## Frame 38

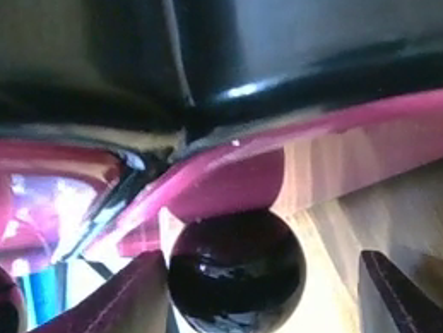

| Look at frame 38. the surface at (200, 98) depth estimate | 61 mm. |
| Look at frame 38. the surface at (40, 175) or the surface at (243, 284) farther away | The surface at (243, 284). |
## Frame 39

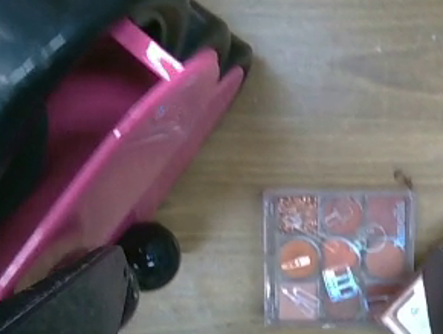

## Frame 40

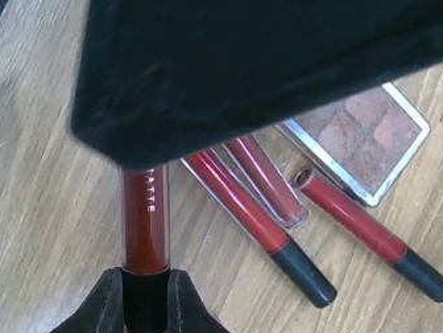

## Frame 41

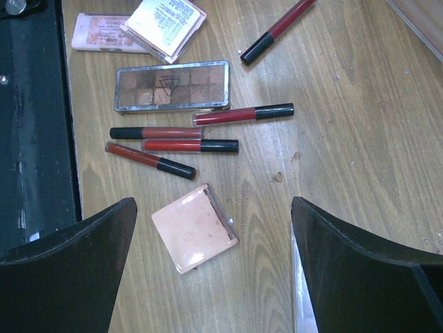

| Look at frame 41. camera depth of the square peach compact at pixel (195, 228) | 267 mm. |
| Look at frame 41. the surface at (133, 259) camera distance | 283 mm. |
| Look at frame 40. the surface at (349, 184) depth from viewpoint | 250 mm. |
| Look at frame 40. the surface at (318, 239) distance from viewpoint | 255 mm. |
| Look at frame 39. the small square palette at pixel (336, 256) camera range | 275 mm. |
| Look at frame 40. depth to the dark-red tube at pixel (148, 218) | 131 mm. |
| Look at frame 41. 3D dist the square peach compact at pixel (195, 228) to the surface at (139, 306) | 101 mm. |
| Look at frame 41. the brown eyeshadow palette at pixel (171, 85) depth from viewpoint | 297 mm. |
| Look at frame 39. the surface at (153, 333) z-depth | 302 mm. |
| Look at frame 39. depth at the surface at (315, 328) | 288 mm. |
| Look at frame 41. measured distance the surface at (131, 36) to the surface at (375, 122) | 273 mm. |
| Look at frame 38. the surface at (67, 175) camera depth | 70 mm. |
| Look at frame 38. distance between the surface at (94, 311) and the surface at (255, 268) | 37 mm. |
